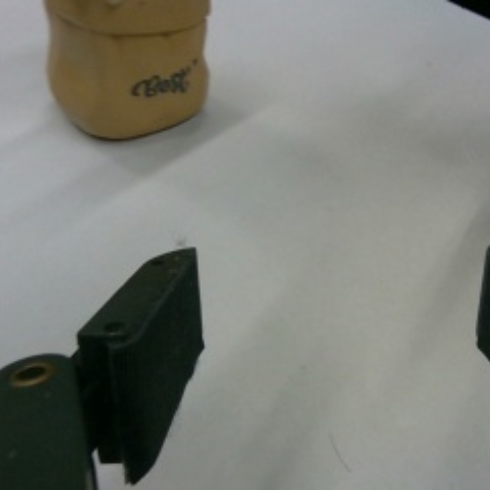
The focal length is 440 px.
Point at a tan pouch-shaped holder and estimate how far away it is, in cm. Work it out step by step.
Position in the image: (127, 66)
Opposite edges: (47, 69), (207, 69)
Span in pixels = 207 - 47 = 160 px
Actual span ~ 8.0 cm
Depth = focal length * actual span / span in pixels = 440 * 8.0 / 160 = 22.0 cm
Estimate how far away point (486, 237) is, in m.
0.249
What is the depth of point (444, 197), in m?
0.265
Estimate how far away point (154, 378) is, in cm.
7.3
